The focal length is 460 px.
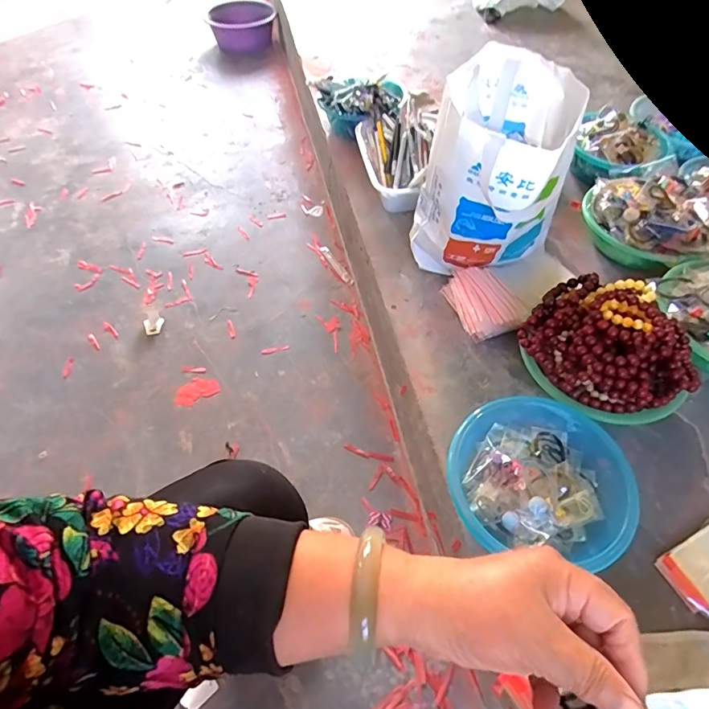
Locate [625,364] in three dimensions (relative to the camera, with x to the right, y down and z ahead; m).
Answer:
(0.360, 0.013, 0.608)

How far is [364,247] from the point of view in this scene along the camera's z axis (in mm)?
930

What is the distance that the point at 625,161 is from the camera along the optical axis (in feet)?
3.227

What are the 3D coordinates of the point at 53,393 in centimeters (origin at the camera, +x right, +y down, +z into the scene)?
(-63.4, 8.2, 96.5)

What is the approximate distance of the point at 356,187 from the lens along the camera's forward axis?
1015 mm

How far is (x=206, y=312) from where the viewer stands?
1.073 m

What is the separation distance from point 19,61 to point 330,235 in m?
1.664

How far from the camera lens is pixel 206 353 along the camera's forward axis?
1024 mm

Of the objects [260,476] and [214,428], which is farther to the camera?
[214,428]

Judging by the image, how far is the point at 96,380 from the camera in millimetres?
968

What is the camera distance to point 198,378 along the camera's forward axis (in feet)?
3.194

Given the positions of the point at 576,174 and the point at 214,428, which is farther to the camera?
the point at 576,174

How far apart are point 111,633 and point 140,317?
91.8 centimetres

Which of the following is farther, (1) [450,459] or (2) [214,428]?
(2) [214,428]

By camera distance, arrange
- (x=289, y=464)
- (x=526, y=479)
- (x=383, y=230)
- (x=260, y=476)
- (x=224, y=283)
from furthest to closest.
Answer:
(x=224, y=283), (x=383, y=230), (x=289, y=464), (x=526, y=479), (x=260, y=476)

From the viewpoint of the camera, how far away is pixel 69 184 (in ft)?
4.446

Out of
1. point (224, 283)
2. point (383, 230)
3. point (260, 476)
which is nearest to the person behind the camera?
point (260, 476)

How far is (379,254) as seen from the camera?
0.918 m

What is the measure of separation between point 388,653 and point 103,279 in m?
1.029

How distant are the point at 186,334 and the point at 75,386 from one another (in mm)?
248

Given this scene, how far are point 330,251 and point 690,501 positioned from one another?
0.893 m

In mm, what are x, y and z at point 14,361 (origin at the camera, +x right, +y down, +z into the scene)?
(-756, 15, 1018)

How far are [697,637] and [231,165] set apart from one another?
146.1 cm
